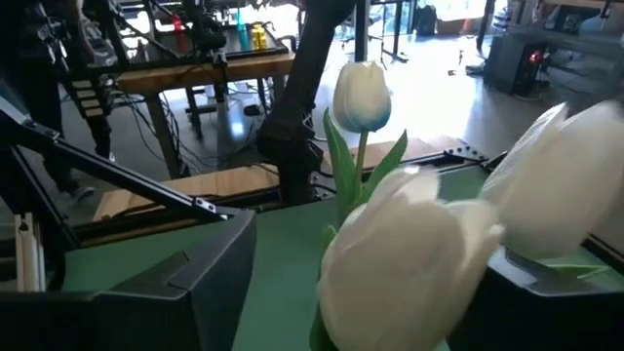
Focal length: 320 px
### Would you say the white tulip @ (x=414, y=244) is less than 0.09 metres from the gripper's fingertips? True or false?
true

